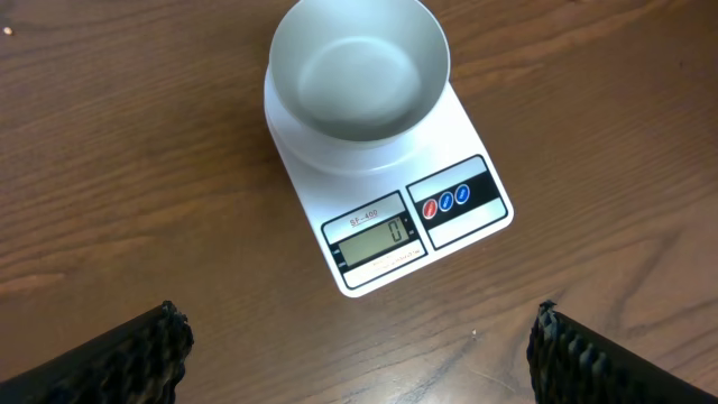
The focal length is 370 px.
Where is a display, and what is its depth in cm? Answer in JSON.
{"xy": [387, 235], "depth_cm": 28.1}
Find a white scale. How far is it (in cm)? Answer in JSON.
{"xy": [405, 200], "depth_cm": 28.5}
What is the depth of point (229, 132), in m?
0.315
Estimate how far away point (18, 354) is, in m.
0.276
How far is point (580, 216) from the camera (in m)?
0.305
